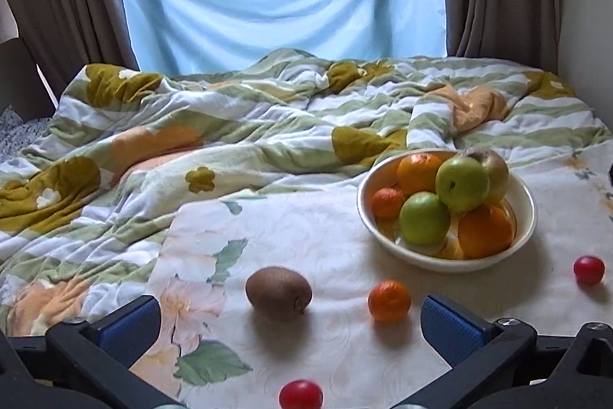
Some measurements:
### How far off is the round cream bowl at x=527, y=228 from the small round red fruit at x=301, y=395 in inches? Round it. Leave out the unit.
11

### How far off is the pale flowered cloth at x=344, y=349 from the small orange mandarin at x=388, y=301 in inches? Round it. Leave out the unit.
2

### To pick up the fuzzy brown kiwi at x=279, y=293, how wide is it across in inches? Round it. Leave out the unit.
2

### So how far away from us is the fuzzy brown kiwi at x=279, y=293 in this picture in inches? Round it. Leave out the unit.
13

